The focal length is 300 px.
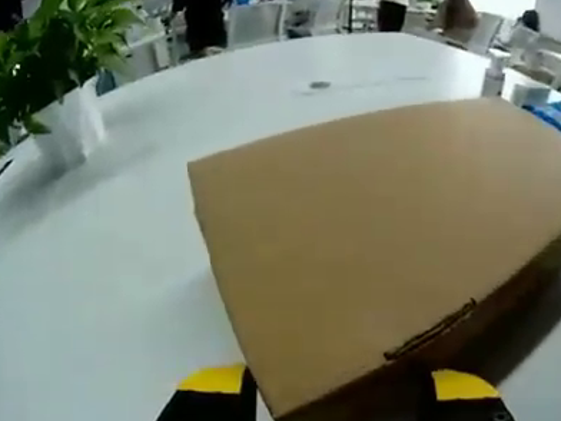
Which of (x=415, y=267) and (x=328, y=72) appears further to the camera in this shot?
(x=328, y=72)

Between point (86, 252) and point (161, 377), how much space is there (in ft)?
0.572

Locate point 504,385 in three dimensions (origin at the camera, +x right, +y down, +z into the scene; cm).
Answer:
(13.5, 11.2, 12.7)

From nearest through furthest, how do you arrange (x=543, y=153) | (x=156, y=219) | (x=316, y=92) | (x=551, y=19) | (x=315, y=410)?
(x=315, y=410) → (x=543, y=153) → (x=156, y=219) → (x=316, y=92) → (x=551, y=19)

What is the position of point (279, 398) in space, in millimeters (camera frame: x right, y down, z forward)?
(-2, 51, 72)

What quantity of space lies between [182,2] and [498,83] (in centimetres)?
275.8

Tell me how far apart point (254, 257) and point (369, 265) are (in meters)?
0.042

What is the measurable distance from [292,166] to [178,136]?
324 millimetres

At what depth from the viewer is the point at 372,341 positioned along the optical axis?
0.079 metres

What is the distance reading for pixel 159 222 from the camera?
0.291 metres

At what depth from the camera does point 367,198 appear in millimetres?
125

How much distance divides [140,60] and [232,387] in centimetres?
322.0

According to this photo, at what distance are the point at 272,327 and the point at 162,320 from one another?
0.153m

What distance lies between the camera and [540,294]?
0.165 m

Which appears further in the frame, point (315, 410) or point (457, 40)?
point (457, 40)

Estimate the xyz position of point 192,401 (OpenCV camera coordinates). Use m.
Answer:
(-0.030, 0.058, 0.078)

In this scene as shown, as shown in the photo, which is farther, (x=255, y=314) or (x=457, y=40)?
(x=457, y=40)

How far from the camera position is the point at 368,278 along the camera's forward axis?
9.5 centimetres

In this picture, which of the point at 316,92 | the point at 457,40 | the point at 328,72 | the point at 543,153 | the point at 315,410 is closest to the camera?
the point at 315,410

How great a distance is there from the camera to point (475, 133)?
0.523ft

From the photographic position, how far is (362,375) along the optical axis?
7.2 centimetres

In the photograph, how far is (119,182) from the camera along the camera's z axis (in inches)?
14.35

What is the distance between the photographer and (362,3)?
115.66 inches
